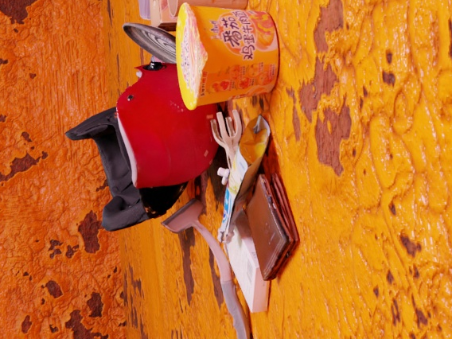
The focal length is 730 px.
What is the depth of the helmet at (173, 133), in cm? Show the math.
Opposite edges: (166, 63), (166, 186)
Physical span ≈ 20.4 cm
Apparent span = 186 − 63 = 123 px
Distance = focal length × physical span / apparent span = 730 × 20.4 / 123 = 121.1 cm
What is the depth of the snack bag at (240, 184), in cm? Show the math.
Opposite edges: (267, 124), (218, 238)
Physical span ≈ 17.4 cm
Apparent span = √((267 − 218)² + (238 − 124)²) = 124 px
Distance = focal length × physical span / apparent span = 730 × 17.4 / 124 = 102.4 cm
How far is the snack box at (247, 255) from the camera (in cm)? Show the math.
Opposite edges: (233, 221), (265, 311)
Physical span ≈ 14.2 cm
Apparent span = √((265 − 233)² + (311 − 221)²) = 96 px
Distance = focal length × physical span / apparent span = 730 × 14.2 / 96 = 108.0 cm
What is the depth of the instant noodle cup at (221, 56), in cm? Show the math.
Opposite edges: (188, 4), (188, 109)
Physical span ≈ 13.7 cm
Apparent span = 109 − 4 = 105 px
Distance = focal length × physical span / apparent span = 730 × 13.7 / 105 = 95.2 cm
